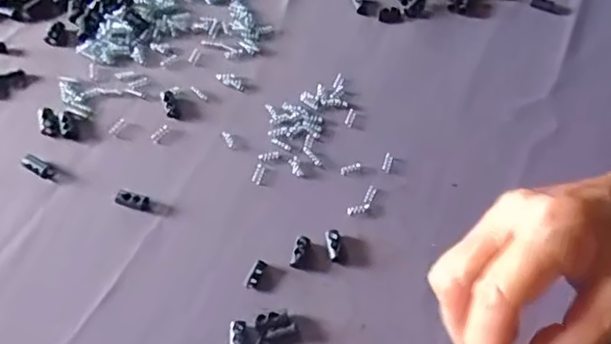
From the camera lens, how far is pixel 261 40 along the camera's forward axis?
1.409ft

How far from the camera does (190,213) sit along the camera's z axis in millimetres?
360

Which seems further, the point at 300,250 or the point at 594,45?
the point at 594,45

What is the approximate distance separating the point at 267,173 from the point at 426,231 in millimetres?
108

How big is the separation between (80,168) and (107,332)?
4.39 inches

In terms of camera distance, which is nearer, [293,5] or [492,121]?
[492,121]

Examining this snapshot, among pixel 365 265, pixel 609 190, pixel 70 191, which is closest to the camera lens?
pixel 609 190

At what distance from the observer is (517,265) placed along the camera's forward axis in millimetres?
215

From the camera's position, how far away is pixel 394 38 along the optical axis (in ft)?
1.40

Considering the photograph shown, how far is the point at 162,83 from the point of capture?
16.20 inches

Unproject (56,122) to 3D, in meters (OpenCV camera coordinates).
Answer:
(-0.162, -0.033, 0.395)

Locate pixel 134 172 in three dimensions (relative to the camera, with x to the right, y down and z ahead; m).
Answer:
(-0.107, 0.000, 0.375)

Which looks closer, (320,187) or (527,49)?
(320,187)

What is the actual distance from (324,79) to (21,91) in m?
0.21

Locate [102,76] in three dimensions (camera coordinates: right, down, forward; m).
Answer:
(-0.141, -0.067, 0.416)

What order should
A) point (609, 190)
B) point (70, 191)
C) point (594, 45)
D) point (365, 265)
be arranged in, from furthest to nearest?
point (594, 45) > point (70, 191) > point (365, 265) > point (609, 190)

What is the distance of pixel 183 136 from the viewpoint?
38.8 cm

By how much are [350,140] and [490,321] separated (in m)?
0.19

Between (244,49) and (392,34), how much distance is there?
11.3 centimetres

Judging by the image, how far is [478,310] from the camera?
0.22m

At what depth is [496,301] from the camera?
0.704 feet

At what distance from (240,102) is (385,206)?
0.417ft

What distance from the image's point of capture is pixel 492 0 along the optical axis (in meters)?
0.44
